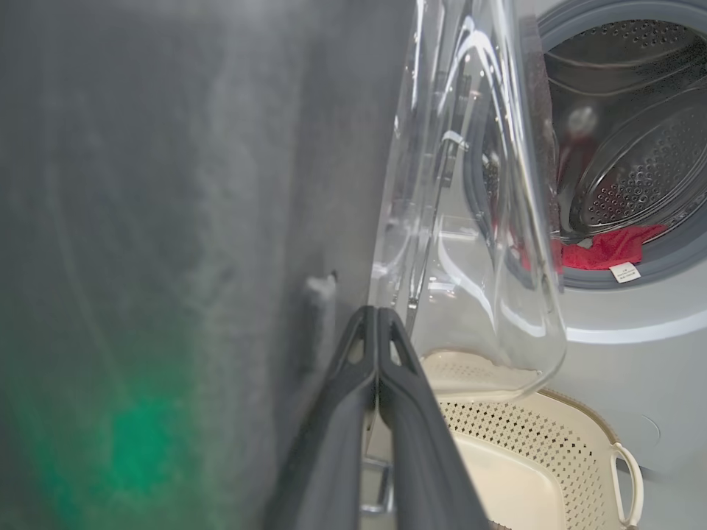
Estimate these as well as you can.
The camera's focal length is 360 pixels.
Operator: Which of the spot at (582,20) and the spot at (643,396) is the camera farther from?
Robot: The spot at (643,396)
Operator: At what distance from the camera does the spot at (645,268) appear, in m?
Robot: Around 0.42 metres
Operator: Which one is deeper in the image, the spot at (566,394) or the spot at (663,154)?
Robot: The spot at (566,394)
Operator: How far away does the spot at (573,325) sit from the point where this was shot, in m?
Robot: Around 0.48 metres
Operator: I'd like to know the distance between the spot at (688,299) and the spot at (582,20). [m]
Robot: Around 0.35 metres
